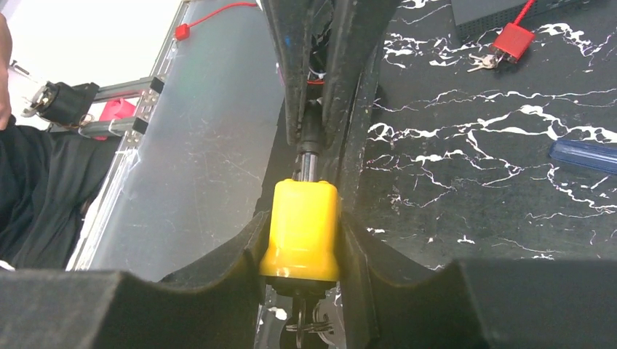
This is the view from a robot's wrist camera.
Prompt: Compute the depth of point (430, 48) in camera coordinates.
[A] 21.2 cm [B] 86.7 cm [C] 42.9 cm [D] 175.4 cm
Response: C

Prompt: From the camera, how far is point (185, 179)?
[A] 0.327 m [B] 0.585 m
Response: B

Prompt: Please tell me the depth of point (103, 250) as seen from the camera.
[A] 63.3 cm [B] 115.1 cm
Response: A

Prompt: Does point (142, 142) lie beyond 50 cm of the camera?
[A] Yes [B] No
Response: A

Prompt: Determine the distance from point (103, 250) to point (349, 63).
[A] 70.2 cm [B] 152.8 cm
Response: A

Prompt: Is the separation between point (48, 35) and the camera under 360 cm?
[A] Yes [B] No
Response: A

